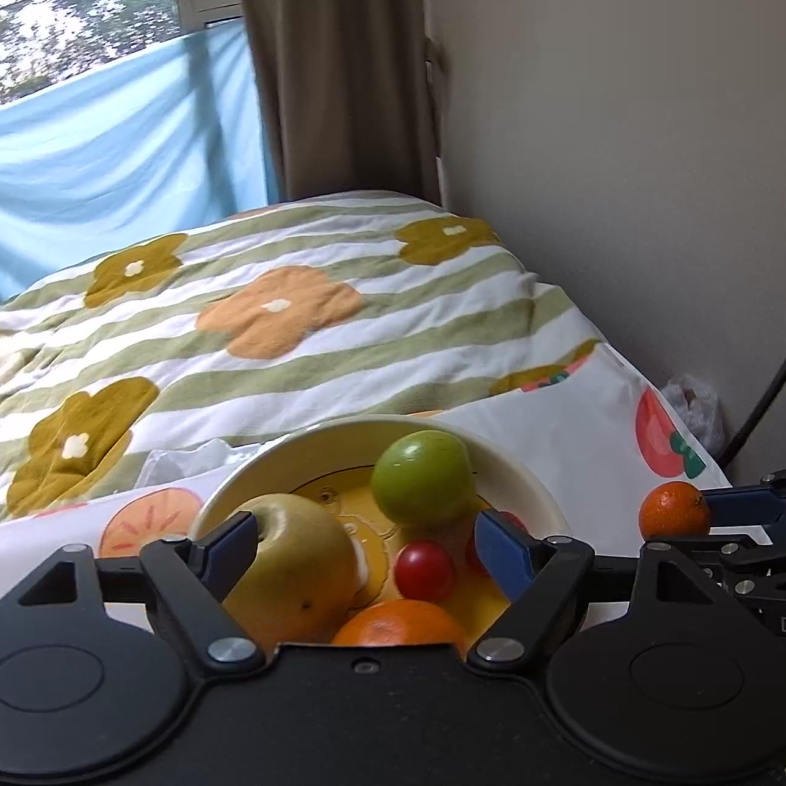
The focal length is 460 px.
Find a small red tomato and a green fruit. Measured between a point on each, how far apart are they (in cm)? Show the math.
Small red tomato: pixel (423, 567), depth ≈ 20.7 cm
Green fruit: pixel (423, 484), depth ≈ 22.4 cm
Gap in the image plane ≈ 3.8 cm
Depth gap = 22.4 − 20.7 = 1.7 cm
Straight-line distance = √(gap in the image plane² + depth gap²) = √(3.8² + 1.7²) = 4.2 cm
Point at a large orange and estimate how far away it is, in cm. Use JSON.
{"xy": [399, 622], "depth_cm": 16.8}
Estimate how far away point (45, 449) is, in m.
0.589
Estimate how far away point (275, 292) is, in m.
0.806
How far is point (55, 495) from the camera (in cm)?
52.0
